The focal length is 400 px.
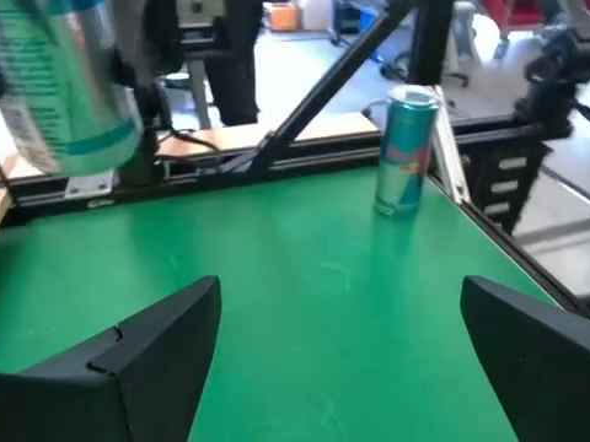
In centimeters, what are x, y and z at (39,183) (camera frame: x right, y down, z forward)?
(-28.9, -4.2, 45.6)

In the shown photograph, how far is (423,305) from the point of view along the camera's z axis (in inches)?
13.79

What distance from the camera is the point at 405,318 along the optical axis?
1.109 ft

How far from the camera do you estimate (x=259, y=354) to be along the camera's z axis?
310mm

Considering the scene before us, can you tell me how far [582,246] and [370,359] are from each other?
180.6 cm

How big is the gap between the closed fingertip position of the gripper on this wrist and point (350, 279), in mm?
270

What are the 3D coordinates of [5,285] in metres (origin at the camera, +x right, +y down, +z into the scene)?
(-0.262, 0.058, 0.363)

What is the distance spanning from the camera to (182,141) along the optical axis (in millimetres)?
546

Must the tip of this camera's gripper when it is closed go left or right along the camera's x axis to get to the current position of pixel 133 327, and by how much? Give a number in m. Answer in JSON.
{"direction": "left", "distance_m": 0.043}

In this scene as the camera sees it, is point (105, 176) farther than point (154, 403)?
Yes

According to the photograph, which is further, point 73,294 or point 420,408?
point 73,294

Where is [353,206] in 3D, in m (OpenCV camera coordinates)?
(0.068, -0.016, 0.463)

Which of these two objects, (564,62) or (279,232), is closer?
(279,232)

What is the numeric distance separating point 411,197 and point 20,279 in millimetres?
392

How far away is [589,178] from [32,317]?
256.8cm

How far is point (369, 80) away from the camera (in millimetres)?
3010

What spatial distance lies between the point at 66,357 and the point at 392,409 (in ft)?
0.86

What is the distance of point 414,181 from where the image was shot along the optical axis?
415 millimetres

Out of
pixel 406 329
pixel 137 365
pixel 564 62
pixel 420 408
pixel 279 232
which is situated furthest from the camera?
pixel 564 62

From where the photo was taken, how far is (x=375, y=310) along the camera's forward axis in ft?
1.14

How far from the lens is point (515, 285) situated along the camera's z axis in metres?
0.37

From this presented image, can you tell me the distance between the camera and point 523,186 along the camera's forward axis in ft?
2.10

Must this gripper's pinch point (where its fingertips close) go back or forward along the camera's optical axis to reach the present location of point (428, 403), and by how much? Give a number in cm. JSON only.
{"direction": "forward", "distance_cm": 17.1}

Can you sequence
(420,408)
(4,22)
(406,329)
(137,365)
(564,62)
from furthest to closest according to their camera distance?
1. (564,62)
2. (406,329)
3. (420,408)
4. (4,22)
5. (137,365)

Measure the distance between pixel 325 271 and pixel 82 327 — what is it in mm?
213

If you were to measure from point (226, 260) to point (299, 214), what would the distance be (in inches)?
4.13

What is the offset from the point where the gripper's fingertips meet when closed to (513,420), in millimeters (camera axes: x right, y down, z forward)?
(34, 23, -25)
